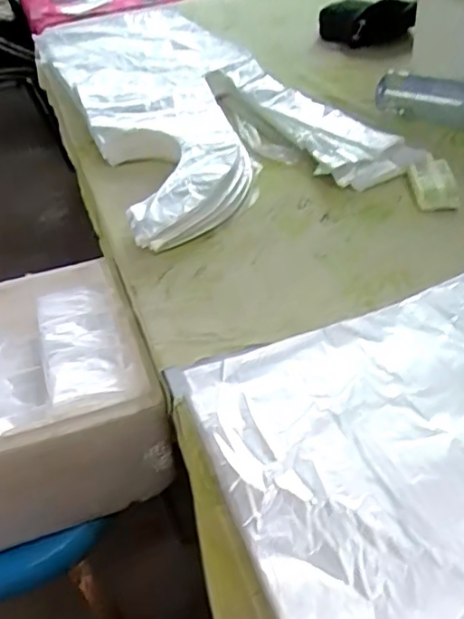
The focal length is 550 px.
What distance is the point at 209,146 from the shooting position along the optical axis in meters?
0.71

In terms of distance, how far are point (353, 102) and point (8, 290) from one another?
0.59 meters

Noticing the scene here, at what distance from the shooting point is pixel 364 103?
87.2 cm

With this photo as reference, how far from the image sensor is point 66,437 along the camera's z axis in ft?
1.67

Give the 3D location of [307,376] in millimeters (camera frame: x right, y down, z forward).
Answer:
(60, 52, 434)

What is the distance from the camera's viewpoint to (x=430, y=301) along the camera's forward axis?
1.589 ft

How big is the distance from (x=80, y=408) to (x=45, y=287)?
0.22 meters

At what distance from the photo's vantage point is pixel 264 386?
43.4 cm

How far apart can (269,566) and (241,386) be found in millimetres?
144

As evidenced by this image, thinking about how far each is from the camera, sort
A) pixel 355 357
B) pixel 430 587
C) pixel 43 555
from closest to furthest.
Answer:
1. pixel 430 587
2. pixel 355 357
3. pixel 43 555

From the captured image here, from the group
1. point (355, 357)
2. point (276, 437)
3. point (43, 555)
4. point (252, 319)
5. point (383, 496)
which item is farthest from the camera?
point (43, 555)

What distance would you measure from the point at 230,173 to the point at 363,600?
1.603ft

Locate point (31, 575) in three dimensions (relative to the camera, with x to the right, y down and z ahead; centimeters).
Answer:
(-21.5, 28.4, 59.1)

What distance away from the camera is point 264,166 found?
2.470 ft

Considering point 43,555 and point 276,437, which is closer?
point 276,437

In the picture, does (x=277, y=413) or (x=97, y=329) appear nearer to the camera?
(x=277, y=413)

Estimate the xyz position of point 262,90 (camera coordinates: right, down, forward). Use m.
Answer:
(0.050, -0.354, 0.901)

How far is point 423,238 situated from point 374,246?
2.04 inches

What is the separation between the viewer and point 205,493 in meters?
0.40

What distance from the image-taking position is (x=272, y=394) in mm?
426

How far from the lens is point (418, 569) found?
322 millimetres

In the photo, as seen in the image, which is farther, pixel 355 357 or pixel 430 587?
pixel 355 357

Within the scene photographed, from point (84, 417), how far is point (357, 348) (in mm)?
259
